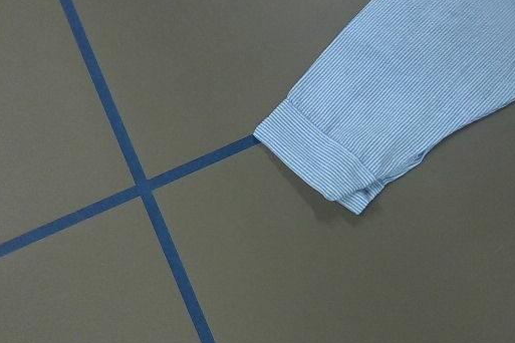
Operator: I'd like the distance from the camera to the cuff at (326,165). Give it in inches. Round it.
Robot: 15 inches.
